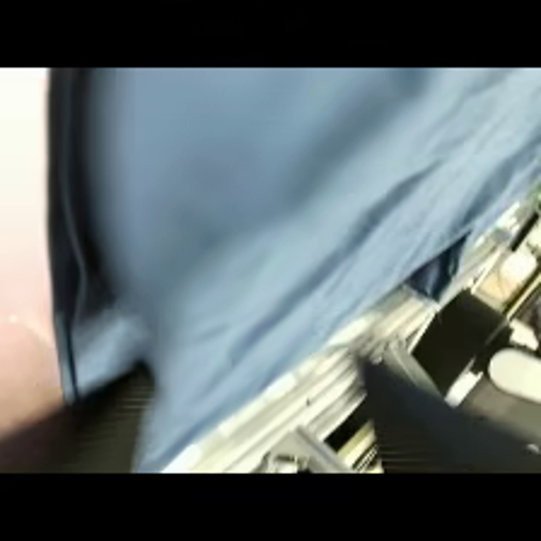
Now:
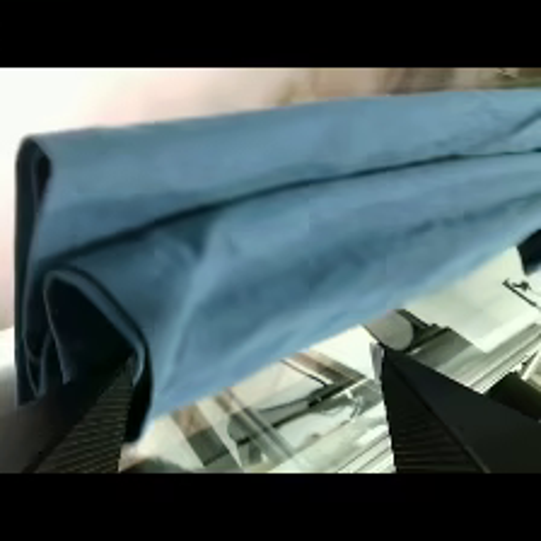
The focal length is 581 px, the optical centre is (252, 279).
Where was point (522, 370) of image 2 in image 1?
[473, 284]
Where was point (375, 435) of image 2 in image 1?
[335, 358]
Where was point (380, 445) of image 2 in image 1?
[339, 368]
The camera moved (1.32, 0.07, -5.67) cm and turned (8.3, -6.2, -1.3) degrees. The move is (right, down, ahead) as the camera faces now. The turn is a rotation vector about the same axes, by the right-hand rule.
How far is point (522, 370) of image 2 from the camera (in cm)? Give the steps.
Same point in image 1: (473, 284)
Lens distortion: small
With the camera's turn undone = (473, 284) rotated by (-8.3, 6.2, 1.3) degrees = (551, 377)
Shift in x = 551 - 522 = 29 px
Pixels from centre = 551 - 252 = 299 px
Depth = (focal length * move right - pixels from centre * move ahead) / shift = (581 * 1.32 - 299 * (-5.67)) / 29 = (766.92 - (-1695.33)) / 29 = 2462.25 / 29 = 84.9 cm
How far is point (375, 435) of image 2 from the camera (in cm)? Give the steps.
Same point in image 1: (335, 358)
Lens distortion: small
With the camera's turn undone = (335, 358) rotated by (-8.3, 6.2, 1.3) degrees = (401, 452)
Shift in x = 401 - 375 = 26 px
Pixels from centre = 401 - 252 = 149 px
Depth = (focal length * move right - pixels from centre * move ahead) / shift = (581 * 1.32 - 149 * (-5.67)) / 26 = (766.92 - (-844.83)) / 26 = 1611.75 / 26 = 62.0 cm
